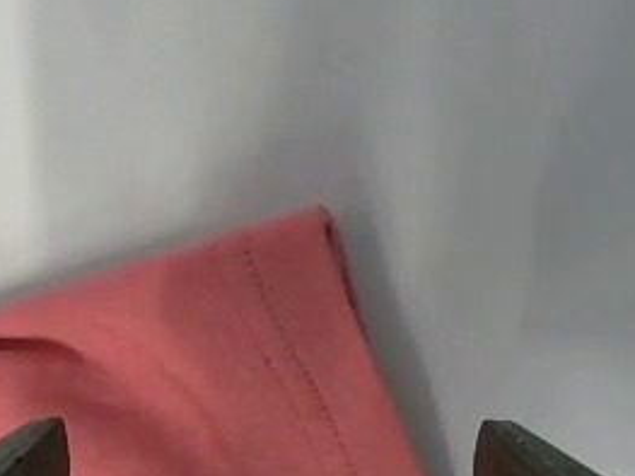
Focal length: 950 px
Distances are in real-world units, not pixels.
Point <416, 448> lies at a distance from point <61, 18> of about 108 mm.
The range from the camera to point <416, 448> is 183 mm.
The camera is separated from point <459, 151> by 168 mm.
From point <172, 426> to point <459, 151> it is 81 mm.
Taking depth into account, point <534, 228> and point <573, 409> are 35 mm apart.
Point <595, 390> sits 171 mm from the camera.
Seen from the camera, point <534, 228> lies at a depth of 168 mm.
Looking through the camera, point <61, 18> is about 184 mm away.
